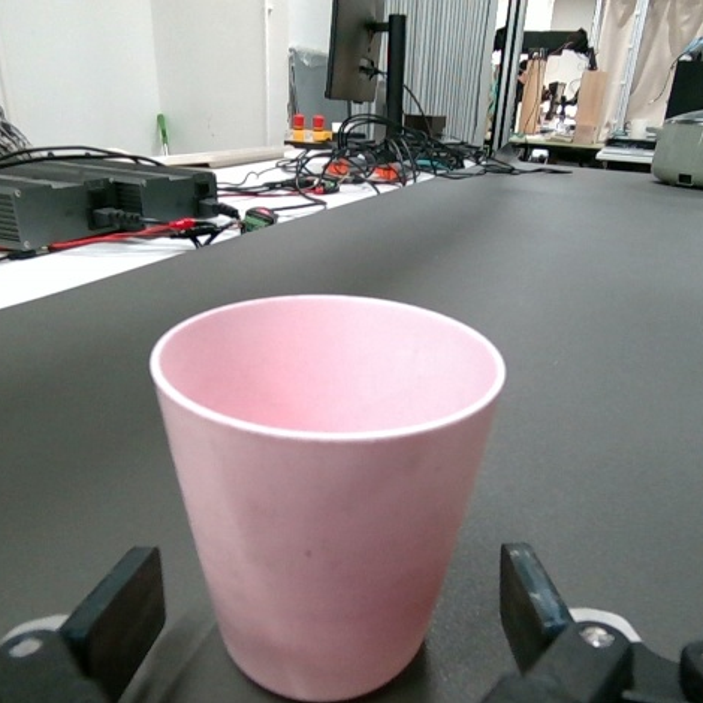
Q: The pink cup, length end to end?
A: 9.9 cm
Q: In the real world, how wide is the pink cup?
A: 6.2 cm
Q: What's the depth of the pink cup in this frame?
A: 16.6 cm
